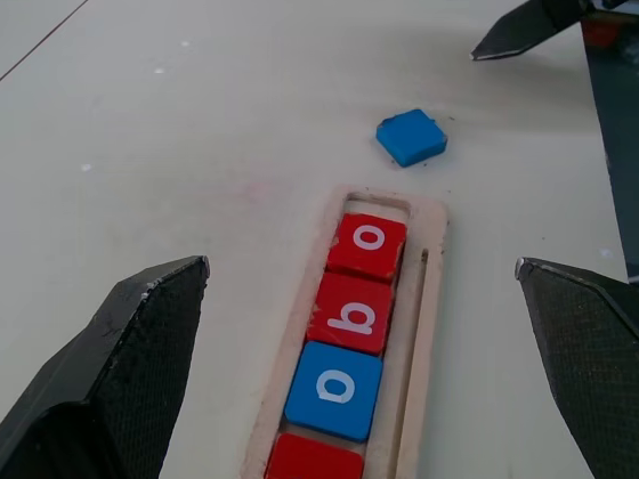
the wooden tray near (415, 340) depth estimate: 7.2 inches
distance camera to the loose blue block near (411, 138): 9.8 inches
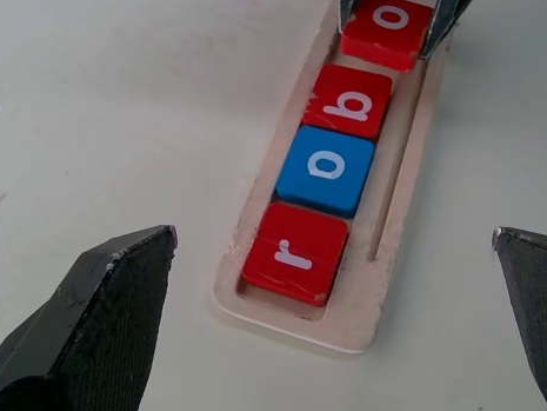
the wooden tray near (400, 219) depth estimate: 6.6 inches
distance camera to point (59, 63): 8.9 inches
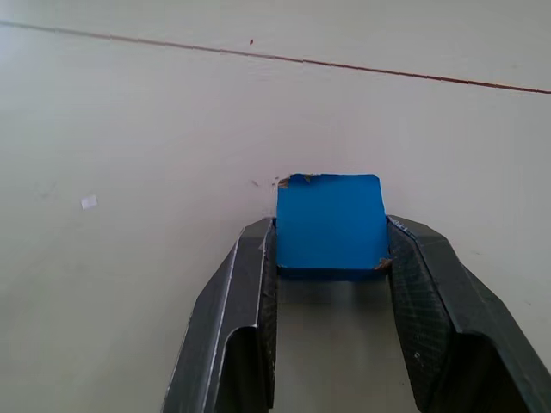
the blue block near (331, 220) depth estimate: 3.8 inches
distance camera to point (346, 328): 3.4 inches
